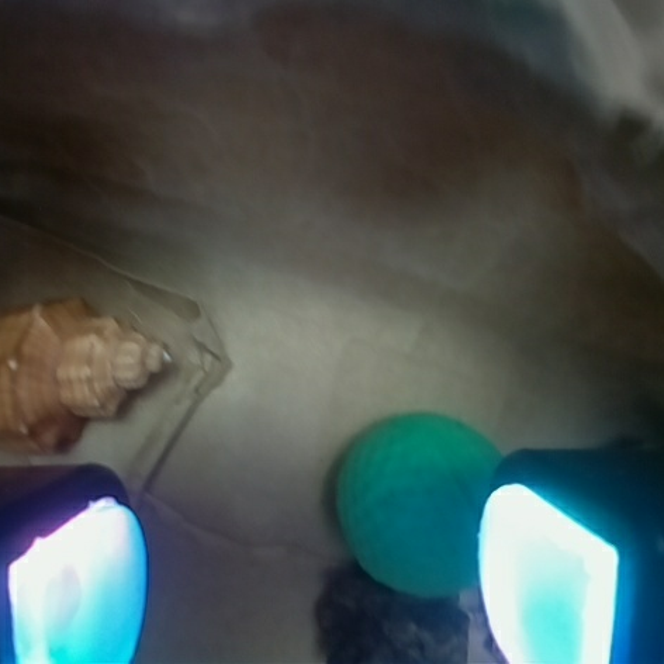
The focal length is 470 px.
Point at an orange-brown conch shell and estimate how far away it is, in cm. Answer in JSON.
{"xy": [47, 367], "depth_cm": 9.4}
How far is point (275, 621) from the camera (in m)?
0.118
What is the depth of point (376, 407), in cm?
12.7
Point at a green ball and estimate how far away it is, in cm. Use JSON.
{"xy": [412, 481], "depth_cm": 10.1}
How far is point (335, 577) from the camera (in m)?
0.120
